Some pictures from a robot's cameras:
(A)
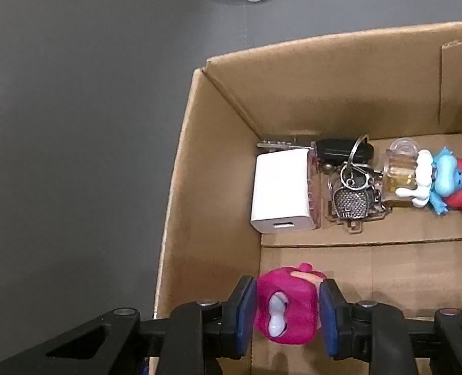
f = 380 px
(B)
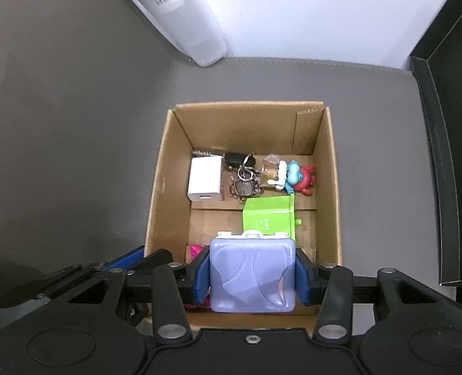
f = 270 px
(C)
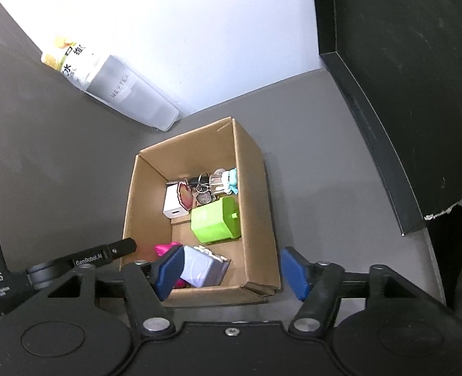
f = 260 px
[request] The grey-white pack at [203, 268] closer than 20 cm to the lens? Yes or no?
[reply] No
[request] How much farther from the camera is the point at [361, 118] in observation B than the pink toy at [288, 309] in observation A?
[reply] 18.4 cm
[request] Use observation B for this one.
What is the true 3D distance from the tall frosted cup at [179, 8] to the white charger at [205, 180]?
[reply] Roughly 20.8 cm
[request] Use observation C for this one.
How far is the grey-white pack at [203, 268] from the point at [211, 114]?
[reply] Roughly 28.0 cm
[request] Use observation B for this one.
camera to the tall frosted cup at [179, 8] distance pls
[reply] Roughly 26.6 cm
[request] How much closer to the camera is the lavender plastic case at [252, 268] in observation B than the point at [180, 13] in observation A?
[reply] 14.0 cm
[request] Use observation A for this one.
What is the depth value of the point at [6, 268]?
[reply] Roughly 15.5 cm
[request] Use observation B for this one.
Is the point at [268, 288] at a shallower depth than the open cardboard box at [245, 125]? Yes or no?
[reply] Yes
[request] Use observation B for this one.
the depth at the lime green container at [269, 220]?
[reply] Roughly 25.0 cm
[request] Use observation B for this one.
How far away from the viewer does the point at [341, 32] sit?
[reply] Roughly 32.3 cm
